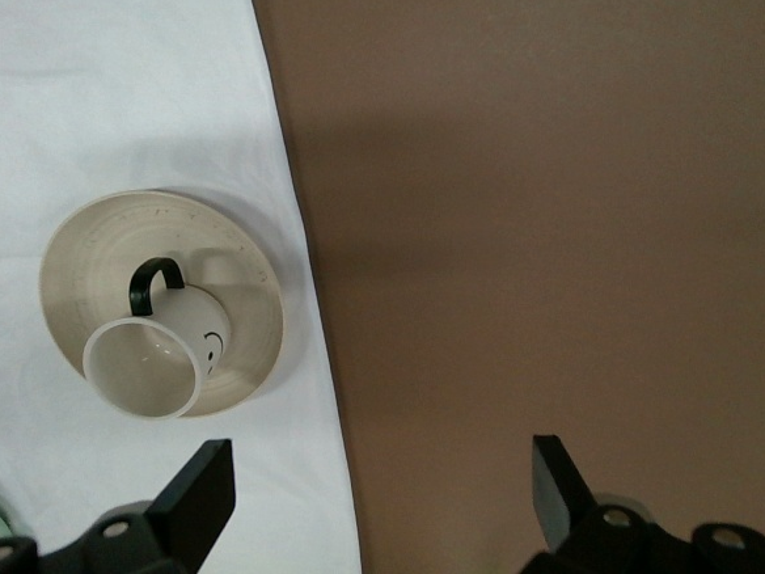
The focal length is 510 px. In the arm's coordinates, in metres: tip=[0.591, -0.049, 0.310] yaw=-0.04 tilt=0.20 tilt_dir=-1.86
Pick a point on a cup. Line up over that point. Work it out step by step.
Cup: pixel (149, 358)
Where the gripper would land: (417, 223)
Gap right in the image ≈ -0.263 m
Gap up in the image ≈ -0.131 m
Image right, in the arm's axes = (cos(yaw), sin(yaw)) = (cos(-0.04), sin(-0.04)) = (0.999, -0.040)
Image up, in the arm's axes = (-sin(yaw), cos(yaw)) = (0.040, 0.999)
Move = gap right × image right + gap up × image up = -0.263 × (0.999, -0.040) + (-0.131) × (0.040, 0.999) = (-0.268, -0.120) m
Target = tip + move = (0.591, -0.049) + (-0.268, -0.120) = (0.323, -0.169) m
Distance to move = √((-0.268)² + (-0.120)²) = 0.294 m
Lined up already (within 0.02 m)? 0.294 ≥ 0.02, so no
